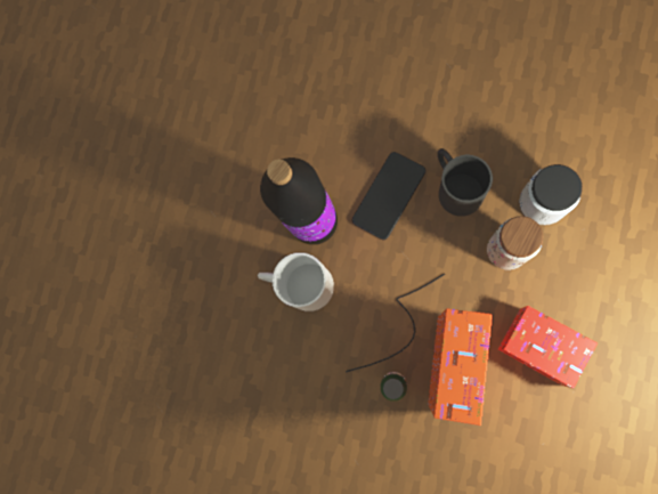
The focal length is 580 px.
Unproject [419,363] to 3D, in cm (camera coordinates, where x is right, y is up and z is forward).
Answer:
(15.5, -20.0, 100.0)

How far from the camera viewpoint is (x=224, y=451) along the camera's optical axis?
1016mm

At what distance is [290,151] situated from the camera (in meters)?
1.096

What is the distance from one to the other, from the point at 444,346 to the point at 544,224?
1.135 feet

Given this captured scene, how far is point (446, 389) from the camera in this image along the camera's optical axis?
2.584 feet

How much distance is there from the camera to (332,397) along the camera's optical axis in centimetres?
100.8

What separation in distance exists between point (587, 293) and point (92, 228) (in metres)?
0.911

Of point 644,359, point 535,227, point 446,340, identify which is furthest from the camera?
point 644,359

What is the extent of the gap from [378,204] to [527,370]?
38.1cm

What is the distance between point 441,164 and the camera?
1.025m

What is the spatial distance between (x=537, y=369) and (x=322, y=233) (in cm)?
41.3

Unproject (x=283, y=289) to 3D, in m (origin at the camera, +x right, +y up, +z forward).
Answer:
(-0.080, -0.074, 1.013)

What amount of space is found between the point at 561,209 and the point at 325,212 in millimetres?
372

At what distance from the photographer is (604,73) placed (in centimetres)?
104.7

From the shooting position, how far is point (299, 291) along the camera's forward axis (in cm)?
104.4

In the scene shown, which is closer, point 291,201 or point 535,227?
point 291,201

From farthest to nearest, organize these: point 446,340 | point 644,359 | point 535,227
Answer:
point 644,359
point 535,227
point 446,340

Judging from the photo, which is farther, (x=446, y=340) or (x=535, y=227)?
(x=535, y=227)

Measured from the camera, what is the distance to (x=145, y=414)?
1044 millimetres

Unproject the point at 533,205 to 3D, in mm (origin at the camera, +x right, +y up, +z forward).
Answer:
(333, 67, 950)

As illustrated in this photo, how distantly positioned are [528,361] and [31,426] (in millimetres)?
891

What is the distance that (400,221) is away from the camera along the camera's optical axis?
3.434 feet
